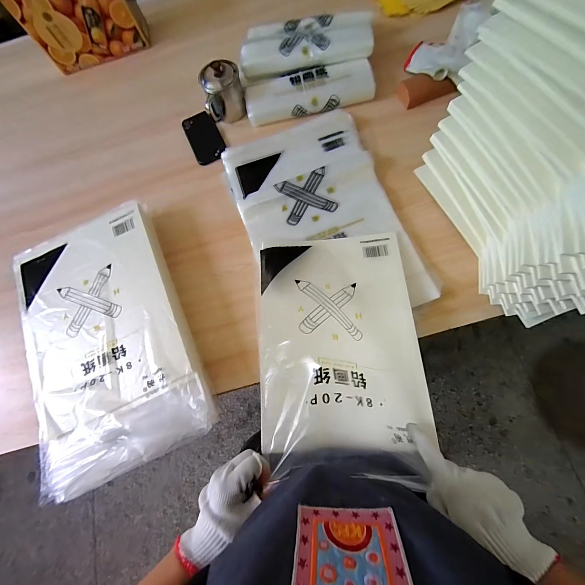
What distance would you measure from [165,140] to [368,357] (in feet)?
2.206

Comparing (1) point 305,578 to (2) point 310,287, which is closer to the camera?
(1) point 305,578

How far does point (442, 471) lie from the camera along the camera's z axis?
12.88 inches

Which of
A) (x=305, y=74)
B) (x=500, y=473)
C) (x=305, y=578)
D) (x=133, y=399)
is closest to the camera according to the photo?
(x=305, y=578)

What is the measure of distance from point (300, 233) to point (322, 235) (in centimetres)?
4.3

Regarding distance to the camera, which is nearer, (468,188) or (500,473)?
(468,188)

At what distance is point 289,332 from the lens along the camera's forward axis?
0.437 m

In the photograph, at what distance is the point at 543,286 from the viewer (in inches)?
15.74

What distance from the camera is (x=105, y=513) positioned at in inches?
45.89

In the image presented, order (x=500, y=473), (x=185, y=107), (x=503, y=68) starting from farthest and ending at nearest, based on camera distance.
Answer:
(x=500, y=473) → (x=185, y=107) → (x=503, y=68)

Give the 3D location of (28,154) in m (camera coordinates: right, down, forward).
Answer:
(-0.571, -0.298, 0.611)

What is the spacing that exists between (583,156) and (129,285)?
2.205ft

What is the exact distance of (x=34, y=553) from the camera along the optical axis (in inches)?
43.94

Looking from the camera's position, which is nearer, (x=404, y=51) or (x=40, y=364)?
(x=40, y=364)

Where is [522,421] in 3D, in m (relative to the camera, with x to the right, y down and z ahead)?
(0.901, 0.504, 1.106)

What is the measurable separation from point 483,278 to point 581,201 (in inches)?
8.49

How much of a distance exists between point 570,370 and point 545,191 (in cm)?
120.7

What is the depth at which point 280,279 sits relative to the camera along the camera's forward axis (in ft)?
1.637

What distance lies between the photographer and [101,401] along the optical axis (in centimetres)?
46.7

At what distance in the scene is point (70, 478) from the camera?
424mm

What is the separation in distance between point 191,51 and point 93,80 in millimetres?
248

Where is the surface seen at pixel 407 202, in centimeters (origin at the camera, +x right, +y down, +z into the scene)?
(24.0, -18.7, 58.8)

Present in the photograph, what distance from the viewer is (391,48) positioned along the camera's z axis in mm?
675
